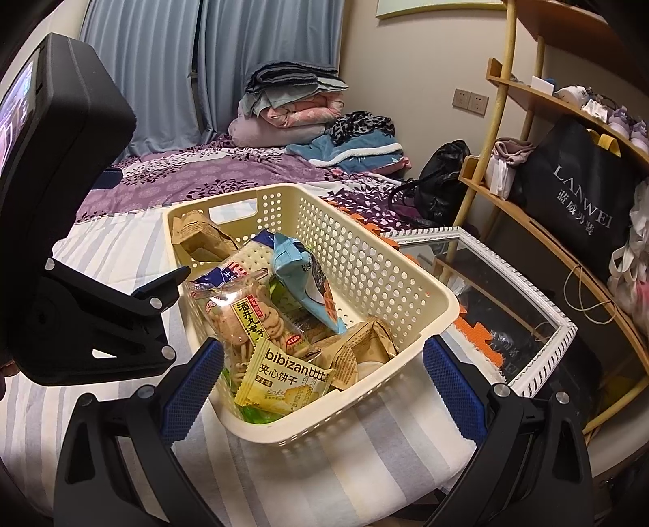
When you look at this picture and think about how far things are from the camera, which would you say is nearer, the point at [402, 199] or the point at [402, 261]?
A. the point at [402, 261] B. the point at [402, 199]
A.
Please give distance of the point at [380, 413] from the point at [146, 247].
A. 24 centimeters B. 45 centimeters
B.
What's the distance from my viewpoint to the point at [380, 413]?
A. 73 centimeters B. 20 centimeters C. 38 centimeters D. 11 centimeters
B.
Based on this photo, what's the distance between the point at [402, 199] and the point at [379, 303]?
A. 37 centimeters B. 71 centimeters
B.
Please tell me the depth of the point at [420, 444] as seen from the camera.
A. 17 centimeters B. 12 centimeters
A.
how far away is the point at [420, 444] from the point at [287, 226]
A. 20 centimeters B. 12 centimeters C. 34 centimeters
C.
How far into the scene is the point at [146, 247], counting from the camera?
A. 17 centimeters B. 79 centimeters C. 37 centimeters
C.
